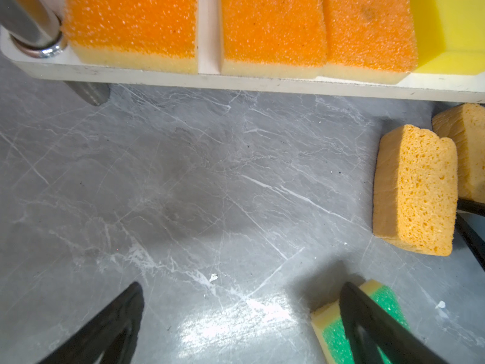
If one arm comes in from the left edge of the photo and another from the right, which arm is farther from the green-topped sponge near (325, 320), right or left? -> Left.
Is a left pan the correct fix for the green-topped sponge near (325, 320) being off-centre? -> No.
Would a robot that believes the orange-topped sponge near (141, 34) is further left than the orange sponge near (272, 33) in this view be mistaken? -> No.
Are both of these false from the camera's view: 'the orange-topped sponge near (141, 34) is right of the gripper' and 'the gripper is left of the orange-topped sponge near (141, 34)'? -> Yes.
After mirroring the image top-to-bottom, which would appear higher, the green-topped sponge near (325, 320) or the orange sponge near (272, 33)? -> The green-topped sponge.
